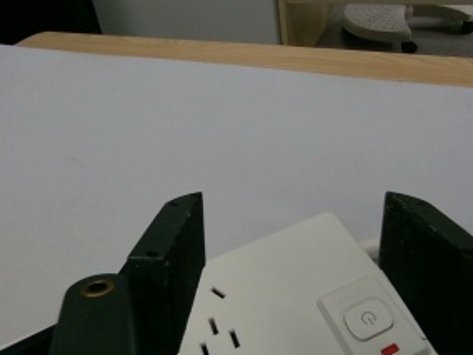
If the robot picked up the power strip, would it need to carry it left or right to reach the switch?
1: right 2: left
1
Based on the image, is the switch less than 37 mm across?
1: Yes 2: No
1
